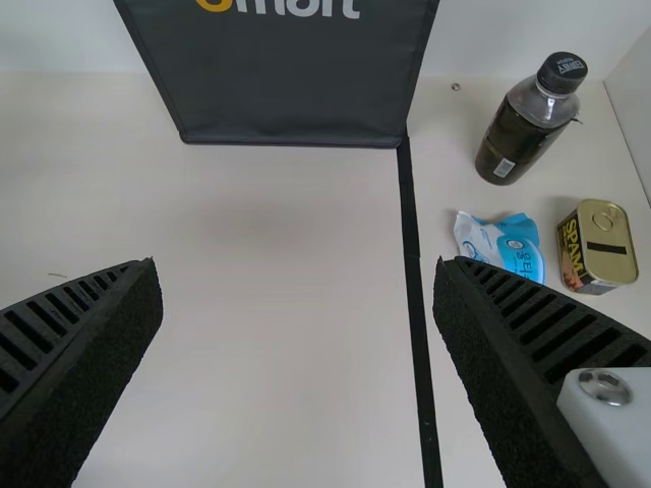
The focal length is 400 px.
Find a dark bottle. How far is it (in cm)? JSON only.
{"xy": [524, 132], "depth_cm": 42.2}
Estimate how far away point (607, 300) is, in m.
0.452
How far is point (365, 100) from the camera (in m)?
0.465
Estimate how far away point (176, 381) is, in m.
0.408
